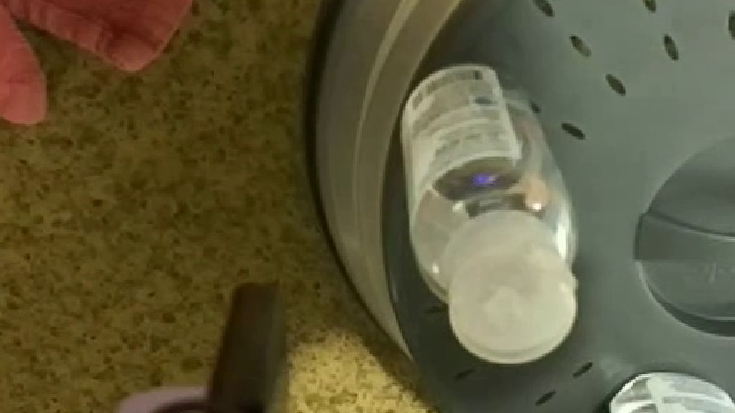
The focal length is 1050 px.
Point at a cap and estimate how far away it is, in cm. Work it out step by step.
Position in the image: (511, 285)
Edges: (507, 210), (515, 363)
Apparent span = sqrt((515 - 507)^2 + (363 - 210)^2) = 153 px
Real span: about 2.9 cm
Distance from the camera = focal length * real span / apparent span = 1050 * 2.9 / 153 = 19.9 cm
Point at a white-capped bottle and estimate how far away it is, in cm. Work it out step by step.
Position in the image: (485, 189)
Edges: (410, 227), (568, 201)
Apparent span = sqrt((568 - 410)^2 + (227 - 201)^2) = 160 px
Real span: about 3.3 cm
Distance from the camera = focal length * real span / apparent span = 1050 * 3.3 / 160 = 21.7 cm
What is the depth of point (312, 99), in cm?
35.8
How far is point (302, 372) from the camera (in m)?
0.413
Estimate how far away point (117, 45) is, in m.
0.346
